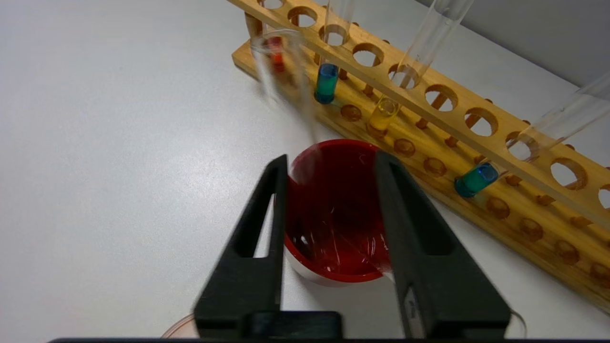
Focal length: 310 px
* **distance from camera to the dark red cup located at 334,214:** 0.240 meters.
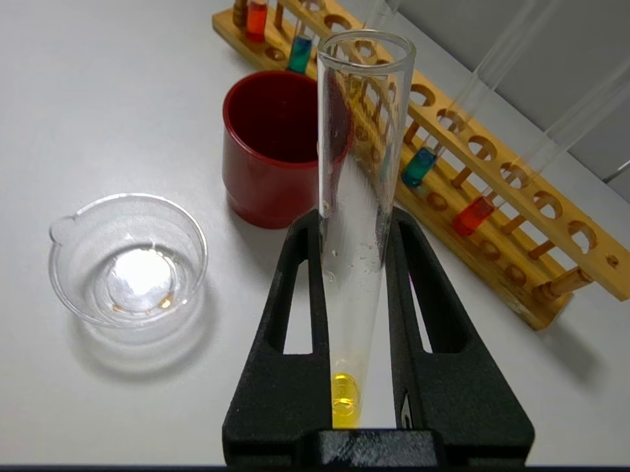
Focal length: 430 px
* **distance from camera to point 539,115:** 0.469 meters.
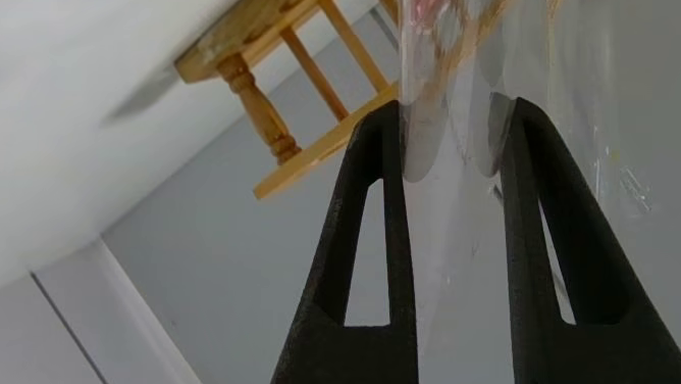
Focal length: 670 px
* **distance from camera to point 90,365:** 0.681 meters.
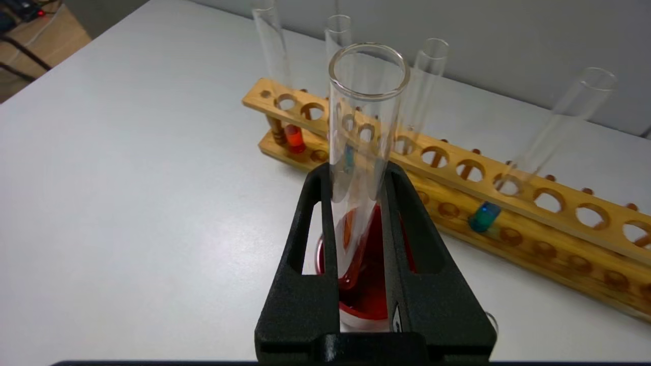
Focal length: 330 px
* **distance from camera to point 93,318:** 0.303 meters.
